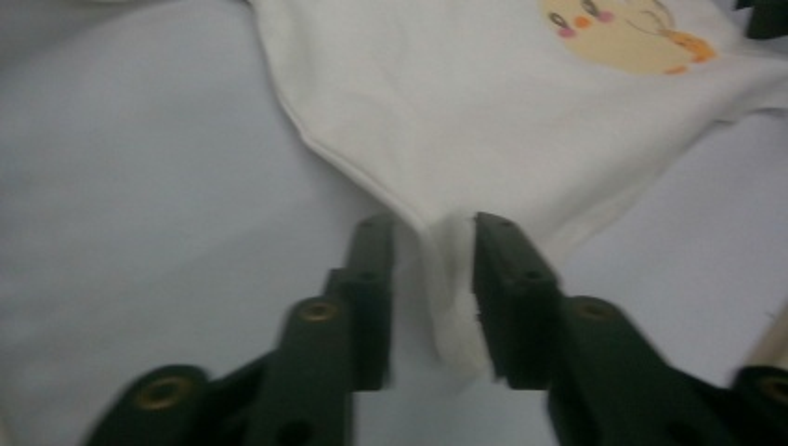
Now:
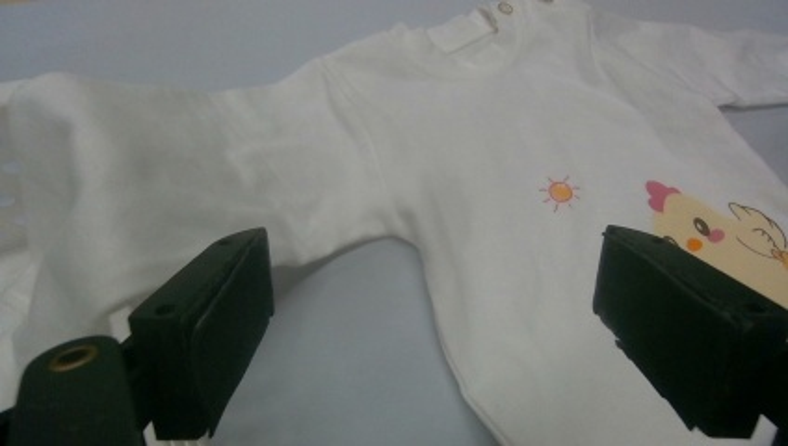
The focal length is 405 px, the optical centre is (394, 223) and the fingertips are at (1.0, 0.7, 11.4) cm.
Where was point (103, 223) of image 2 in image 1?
out of view
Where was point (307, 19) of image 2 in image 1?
out of view
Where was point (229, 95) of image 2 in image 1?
out of view
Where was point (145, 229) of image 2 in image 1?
out of view
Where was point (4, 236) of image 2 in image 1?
out of view
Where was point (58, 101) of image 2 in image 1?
out of view
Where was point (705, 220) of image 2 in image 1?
[594, 2]
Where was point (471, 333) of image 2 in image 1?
[316, 78]
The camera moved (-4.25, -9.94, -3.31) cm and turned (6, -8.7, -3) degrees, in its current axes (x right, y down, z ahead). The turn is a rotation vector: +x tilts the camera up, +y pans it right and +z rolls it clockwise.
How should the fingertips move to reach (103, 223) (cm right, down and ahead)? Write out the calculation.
In image 1: out of view, so can't triangulate
Estimated depth ≈ 12.3 cm
Right of the camera ≈ -9.0 cm
Down from the camera ≈ 0.0 cm
From the fingertips = (right, down, depth) - fingertips = (-9.0, 0.0, 12.3) - (1.0, 0.7, 11.4) = (-10.0, -0.7, 0.9) cm
If I closed now, would that point be between the fingertips? no
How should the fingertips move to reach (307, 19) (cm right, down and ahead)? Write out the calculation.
In image 1: out of view, so can't triangulate
Estimated depth ≈ 29.8 cm
Right of the camera = (x - centre x) · depth / focal length = (307 - 394) · 29.8 / 405 = -6.4 cm
Down from the camera = (y - centre y) · depth / focal length = (19 - 223) · 29.8 / 405 = -15.0 cm
From the fingertips = (right, down, depth) - fingertips = (-6.4, -15.0, 29.8) - (1.0, 0.7, 11.4) = (-7.4, -15.7, 18.4) cm
If I closed now, would that point be between the fingertips? no
